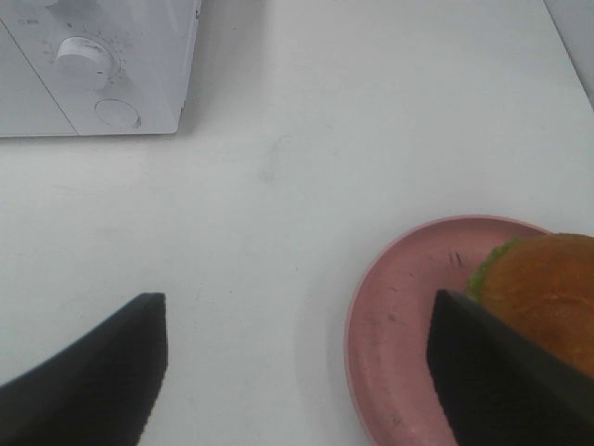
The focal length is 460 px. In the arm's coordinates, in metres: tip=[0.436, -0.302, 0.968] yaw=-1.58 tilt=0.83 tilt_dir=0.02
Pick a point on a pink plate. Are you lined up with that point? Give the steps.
Pink plate: at (399, 316)
Going straight down, the gripper lands at: (299, 398)
Gap right in the picture ≈ 0.076 m
Gap up in the picture ≈ 0.056 m
Picture right, in the arm's axes = (cos(yaw), sin(yaw)) = (cos(-1.58), sin(-1.58)) = (-0.009, -1.000)
Picture up, in the arm's axes = (-sin(yaw), cos(yaw)) = (1.000, -0.009)
Move = gap right × picture right + gap up × picture up = 0.076 × (-0.009, -1.000) + 0.056 × (1.000, -0.009) = (0.055, -0.077) m
Goal = tip + move = (0.436, -0.302) + (0.055, -0.077) = (0.491, -0.379) m
Distance to move = √(0.055² + (-0.077)²) = 0.095 m
Lined up (within 0.02 m)? 0.095 ≥ 0.02, so no
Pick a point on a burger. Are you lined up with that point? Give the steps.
Burger: at (548, 288)
Going straight down, the gripper lands at: (299, 398)
Gap right in the picture ≈ 0.139 m
Gap up in the picture ≈ 0.048 m
Picture right, in the arm's axes = (cos(yaw), sin(yaw)) = (cos(-1.58), sin(-1.58)) = (-0.009, -1.000)
Picture up, in the arm's axes = (-sin(yaw), cos(yaw)) = (1.000, -0.009)
Move = gap right × picture right + gap up × picture up = 0.139 × (-0.009, -1.000) + 0.048 × (1.000, -0.009) = (0.047, -0.139) m
Goal = tip + move = (0.436, -0.302) + (0.047, -0.139) = (0.483, -0.441) m
Distance to move = √(0.047² + (-0.139)²) = 0.147 m
Lined up (within 0.02 m)? 0.147 ≥ 0.02, so no
